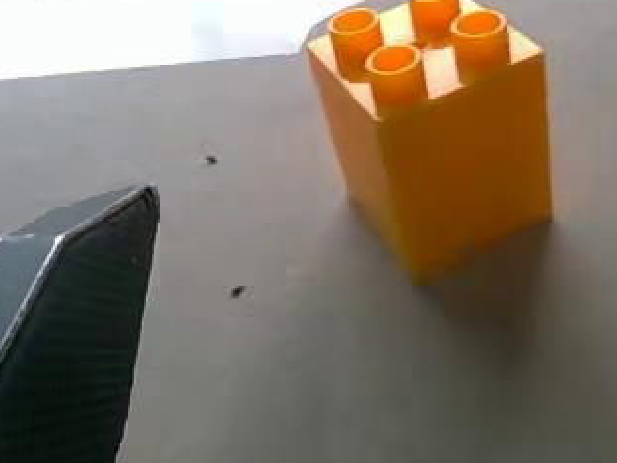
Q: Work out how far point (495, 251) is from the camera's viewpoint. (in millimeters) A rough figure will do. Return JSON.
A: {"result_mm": 148}
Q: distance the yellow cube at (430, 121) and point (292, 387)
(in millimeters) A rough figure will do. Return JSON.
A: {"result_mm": 51}
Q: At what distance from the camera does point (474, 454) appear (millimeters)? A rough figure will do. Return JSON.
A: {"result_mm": 119}
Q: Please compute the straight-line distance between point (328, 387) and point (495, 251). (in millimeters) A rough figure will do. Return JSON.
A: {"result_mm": 42}
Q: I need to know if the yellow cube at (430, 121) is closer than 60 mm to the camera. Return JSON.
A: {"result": false}
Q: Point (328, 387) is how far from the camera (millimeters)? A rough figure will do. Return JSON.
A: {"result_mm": 134}
